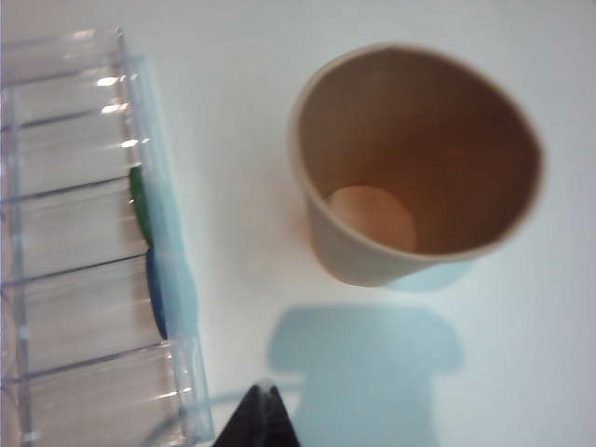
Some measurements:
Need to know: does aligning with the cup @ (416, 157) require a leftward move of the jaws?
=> no
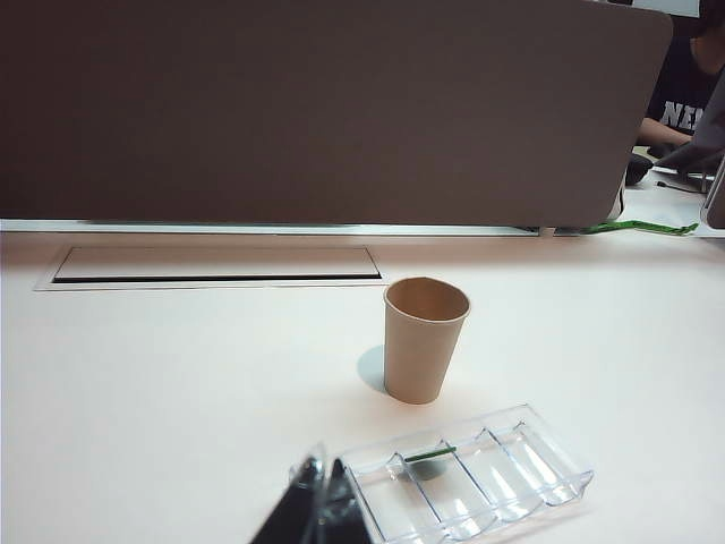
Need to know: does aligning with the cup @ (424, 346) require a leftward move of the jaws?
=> no
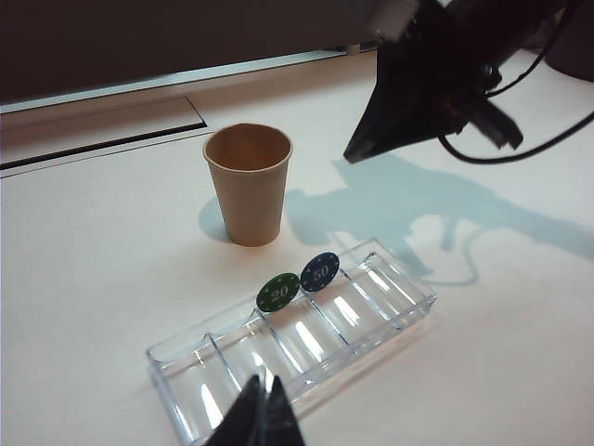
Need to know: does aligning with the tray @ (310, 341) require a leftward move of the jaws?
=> no
